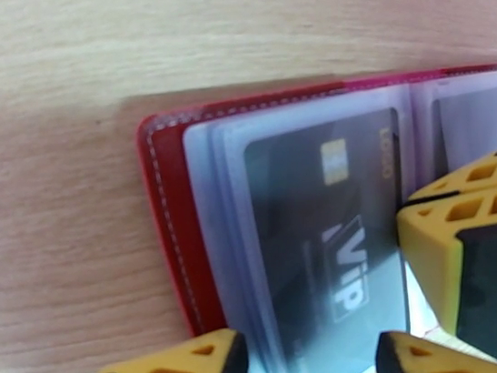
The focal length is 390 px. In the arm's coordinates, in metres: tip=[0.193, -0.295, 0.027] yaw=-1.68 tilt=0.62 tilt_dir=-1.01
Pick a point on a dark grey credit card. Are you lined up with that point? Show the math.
Dark grey credit card: pixel (320, 238)
Spot straight below the gripper: (293, 328)
Gap right in the image ≈ 0.009 m
Gap up in the image ≈ 0.026 m
Image right, in the arm's axes = (cos(yaw), sin(yaw)) = (cos(-1.68), sin(-1.68)) = (-0.109, -0.994)
Image up, in the arm's axes = (-sin(yaw), cos(yaw)) = (0.994, -0.109)
Move = gap right · image right + gap up · image up = 0.009 · (-0.109, -0.994) + 0.026 · (0.994, -0.109) = (0.025, -0.012) m
New position = tip + move = (0.193, -0.295) + (0.025, -0.012) = (0.218, -0.307) m
Length of the move = √(0.025² + (-0.012)²) = 0.028 m
Lined up (within 0.02 m)? 0.028 ≥ 0.02, so no
